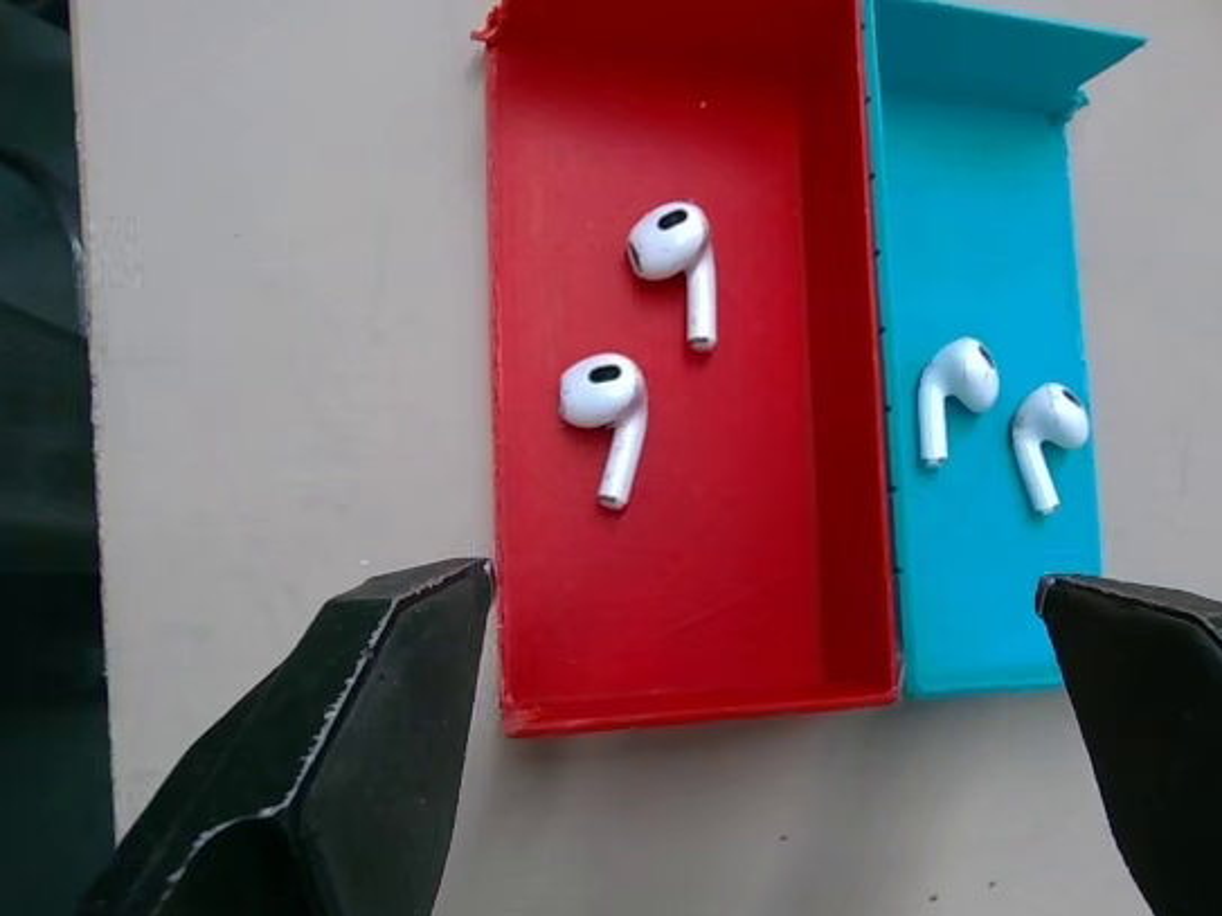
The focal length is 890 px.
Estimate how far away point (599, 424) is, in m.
0.18
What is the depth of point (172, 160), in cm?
16.9
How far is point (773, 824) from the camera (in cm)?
18.7
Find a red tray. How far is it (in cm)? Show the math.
Pixel: (728, 597)
Edge pixels: (497, 368), (877, 354)
Span in the image = sqrt((877 - 497)**2 + (368 - 354)**2) = 380 px
Physical span ~ 7.6 cm
Distance from the camera = focal length * physical span / span in the image = 890 * 7.6 / 380 = 17.8 cm
